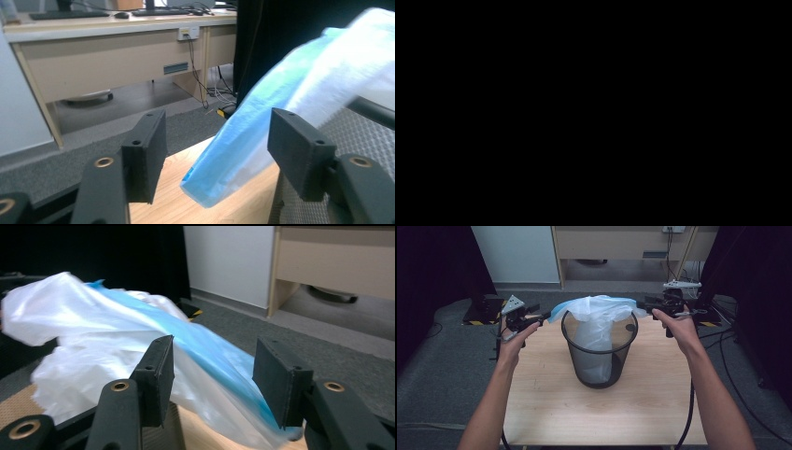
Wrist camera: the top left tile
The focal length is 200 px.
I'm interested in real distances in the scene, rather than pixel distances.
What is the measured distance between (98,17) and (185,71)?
27.63 inches

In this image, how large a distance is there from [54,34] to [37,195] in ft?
2.69

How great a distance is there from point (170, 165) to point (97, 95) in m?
1.60

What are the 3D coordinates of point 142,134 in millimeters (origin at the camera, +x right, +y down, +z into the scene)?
(-23, 9, 85)

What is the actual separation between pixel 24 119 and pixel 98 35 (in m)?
0.63

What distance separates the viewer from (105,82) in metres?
1.32

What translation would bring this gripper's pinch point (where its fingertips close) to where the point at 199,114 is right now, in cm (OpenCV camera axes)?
(-0.6, 1.1, 159.0)

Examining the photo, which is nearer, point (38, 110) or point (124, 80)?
point (38, 110)

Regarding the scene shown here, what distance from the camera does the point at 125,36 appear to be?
1.25 metres

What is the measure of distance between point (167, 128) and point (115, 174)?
1.48 meters

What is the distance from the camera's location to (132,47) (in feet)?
4.31

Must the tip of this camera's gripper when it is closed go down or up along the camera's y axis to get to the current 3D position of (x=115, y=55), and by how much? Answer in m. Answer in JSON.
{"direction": "up", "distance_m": 0.365}

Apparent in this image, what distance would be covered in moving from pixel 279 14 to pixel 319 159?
1.50 meters

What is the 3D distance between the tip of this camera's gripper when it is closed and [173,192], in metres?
0.30

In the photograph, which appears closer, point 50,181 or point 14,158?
point 50,181

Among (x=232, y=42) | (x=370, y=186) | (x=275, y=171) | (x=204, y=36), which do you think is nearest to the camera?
(x=370, y=186)

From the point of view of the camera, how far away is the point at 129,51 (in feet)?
4.30

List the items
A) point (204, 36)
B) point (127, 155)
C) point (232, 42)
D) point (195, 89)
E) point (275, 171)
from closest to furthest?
point (127, 155) → point (275, 171) → point (204, 36) → point (232, 42) → point (195, 89)

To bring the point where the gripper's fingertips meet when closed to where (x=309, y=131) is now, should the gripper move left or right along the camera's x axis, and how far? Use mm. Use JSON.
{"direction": "right", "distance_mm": 33}

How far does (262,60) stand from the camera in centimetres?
150.9

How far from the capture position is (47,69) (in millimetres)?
1106

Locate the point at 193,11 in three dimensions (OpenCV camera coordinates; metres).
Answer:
(-0.042, -0.807, 1.624)

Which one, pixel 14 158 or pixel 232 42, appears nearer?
pixel 14 158

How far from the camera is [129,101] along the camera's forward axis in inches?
73.26

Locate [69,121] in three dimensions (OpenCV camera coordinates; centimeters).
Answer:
(-100.0, 7.5, 155.9)

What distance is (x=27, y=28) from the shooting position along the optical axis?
98.5 cm

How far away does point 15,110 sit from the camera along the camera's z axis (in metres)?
1.08
